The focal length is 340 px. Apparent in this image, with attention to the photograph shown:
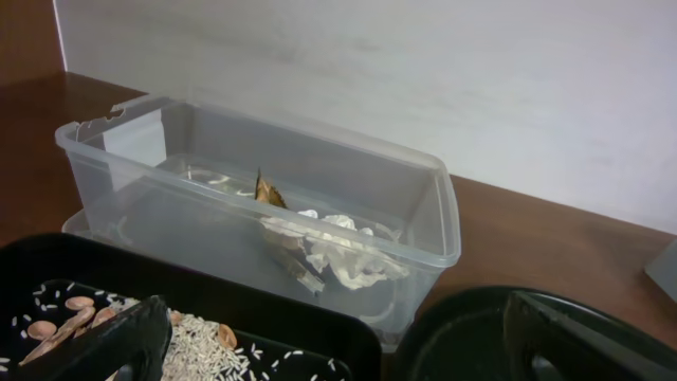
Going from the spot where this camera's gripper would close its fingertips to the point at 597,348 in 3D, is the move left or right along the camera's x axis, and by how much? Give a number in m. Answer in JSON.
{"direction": "right", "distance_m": 0.049}

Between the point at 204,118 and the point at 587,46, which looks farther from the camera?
the point at 587,46

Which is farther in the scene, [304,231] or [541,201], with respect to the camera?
[541,201]

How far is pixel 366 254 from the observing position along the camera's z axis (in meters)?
0.240

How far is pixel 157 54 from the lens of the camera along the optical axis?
1.943ft

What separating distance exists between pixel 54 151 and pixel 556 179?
2.508 feet

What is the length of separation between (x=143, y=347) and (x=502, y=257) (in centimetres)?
44.4

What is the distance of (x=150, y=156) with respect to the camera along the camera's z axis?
0.370 m

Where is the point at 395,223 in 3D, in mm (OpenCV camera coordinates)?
(70, 41, 433)

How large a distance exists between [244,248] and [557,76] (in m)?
0.539

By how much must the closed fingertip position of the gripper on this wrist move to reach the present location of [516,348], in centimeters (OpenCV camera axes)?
(4.7, 0.7, -0.6)

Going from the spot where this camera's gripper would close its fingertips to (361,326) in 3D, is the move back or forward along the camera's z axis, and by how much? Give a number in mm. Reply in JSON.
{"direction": "forward", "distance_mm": 151}

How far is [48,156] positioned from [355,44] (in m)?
0.442

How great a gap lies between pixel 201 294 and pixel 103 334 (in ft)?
0.664

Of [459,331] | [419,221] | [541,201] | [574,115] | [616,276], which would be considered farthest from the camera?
[541,201]

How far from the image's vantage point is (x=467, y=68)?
54.1 centimetres

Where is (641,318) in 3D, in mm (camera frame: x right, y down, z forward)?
(356, 149, 400)

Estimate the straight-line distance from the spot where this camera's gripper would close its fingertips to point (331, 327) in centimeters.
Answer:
17.3

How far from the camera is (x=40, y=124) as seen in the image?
46.0 cm

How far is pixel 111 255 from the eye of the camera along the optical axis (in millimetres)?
253

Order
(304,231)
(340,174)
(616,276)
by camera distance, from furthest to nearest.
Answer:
1. (616,276)
2. (340,174)
3. (304,231)

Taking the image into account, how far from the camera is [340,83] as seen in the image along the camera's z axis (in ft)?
1.892

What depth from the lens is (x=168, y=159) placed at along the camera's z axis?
15.95 inches

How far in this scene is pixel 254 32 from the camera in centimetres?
55.4

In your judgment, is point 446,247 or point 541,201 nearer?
point 446,247

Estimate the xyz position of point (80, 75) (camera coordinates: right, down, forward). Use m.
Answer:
(-0.478, -0.214, 0.627)

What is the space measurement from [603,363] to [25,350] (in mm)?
300
